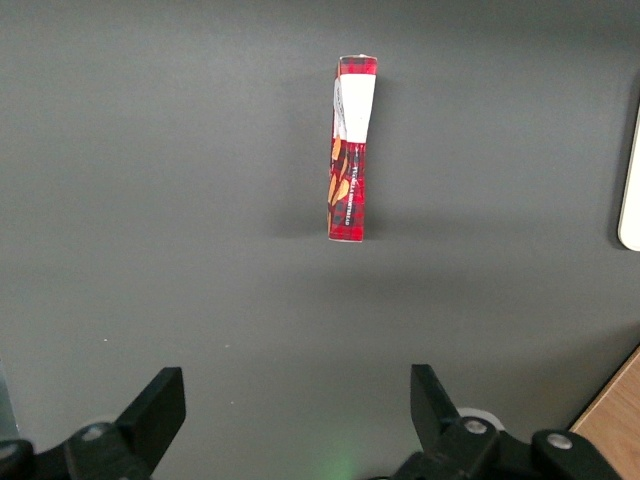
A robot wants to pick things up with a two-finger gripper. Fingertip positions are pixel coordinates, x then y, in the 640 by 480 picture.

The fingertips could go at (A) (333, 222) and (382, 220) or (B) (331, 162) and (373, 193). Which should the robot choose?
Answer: B

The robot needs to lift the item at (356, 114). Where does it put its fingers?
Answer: [[325, 148], [382, 156]]

